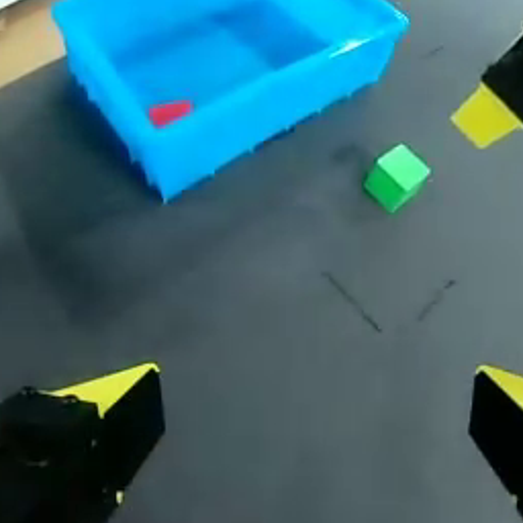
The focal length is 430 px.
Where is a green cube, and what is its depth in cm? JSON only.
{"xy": [399, 174], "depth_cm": 28.2}
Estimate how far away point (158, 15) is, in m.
0.318
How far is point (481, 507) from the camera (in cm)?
21.0
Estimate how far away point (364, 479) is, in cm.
21.0
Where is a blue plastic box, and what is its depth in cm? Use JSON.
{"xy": [252, 31], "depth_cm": 36.3}
